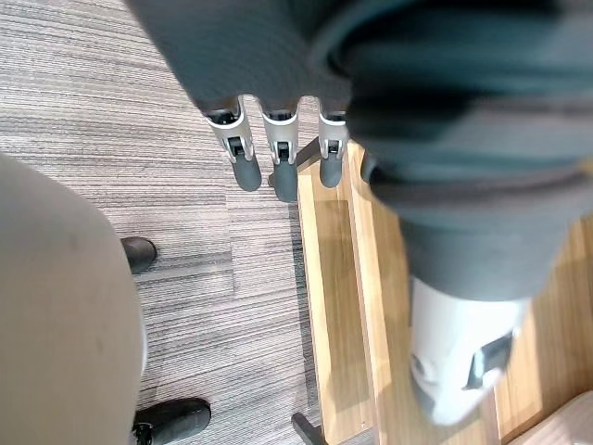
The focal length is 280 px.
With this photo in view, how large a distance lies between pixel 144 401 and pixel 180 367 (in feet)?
0.244

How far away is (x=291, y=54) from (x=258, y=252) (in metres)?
0.550

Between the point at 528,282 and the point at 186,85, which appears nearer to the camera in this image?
the point at 528,282

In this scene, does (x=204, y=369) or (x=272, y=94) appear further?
(x=204, y=369)

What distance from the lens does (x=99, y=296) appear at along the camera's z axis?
0.467ft

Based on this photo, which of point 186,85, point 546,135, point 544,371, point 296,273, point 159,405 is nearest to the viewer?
point 546,135

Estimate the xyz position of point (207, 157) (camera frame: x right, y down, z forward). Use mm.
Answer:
(-196, -149, 565)

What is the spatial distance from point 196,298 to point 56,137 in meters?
0.356

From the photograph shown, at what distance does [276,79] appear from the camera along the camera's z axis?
79 mm

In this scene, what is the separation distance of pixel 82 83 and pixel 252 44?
0.590 m

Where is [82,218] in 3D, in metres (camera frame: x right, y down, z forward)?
(-0.126, -0.007, 0.158)

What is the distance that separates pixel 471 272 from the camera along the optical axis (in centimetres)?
5.9

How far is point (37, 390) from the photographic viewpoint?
0.099 m

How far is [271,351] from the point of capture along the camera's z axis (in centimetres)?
60.0

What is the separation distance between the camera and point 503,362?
0.224ft

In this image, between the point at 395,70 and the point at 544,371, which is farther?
the point at 544,371

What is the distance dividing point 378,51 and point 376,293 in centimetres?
36.7

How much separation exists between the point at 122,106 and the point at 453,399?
0.624m

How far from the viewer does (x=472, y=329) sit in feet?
0.214

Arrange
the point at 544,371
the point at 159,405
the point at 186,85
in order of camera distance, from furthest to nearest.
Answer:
the point at 159,405
the point at 544,371
the point at 186,85

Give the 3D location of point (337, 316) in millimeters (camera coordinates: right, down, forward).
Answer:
(66, 170, 554)

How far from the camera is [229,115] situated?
0.386 ft

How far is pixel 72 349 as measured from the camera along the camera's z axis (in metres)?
0.118
